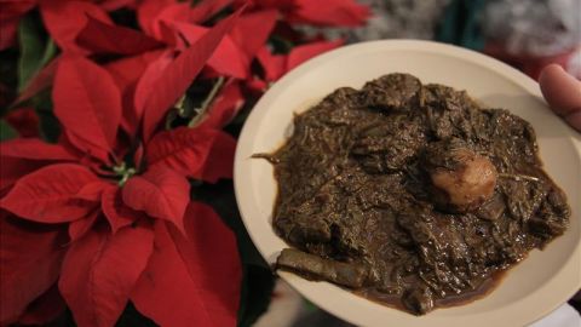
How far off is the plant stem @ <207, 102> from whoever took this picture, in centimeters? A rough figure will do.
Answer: 64 cm
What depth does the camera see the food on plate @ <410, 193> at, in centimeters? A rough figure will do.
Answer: 56 cm
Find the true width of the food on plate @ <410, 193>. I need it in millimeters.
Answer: 186 mm
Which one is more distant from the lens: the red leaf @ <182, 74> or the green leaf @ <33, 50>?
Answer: the green leaf
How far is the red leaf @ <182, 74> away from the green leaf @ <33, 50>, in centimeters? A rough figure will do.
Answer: 17 cm
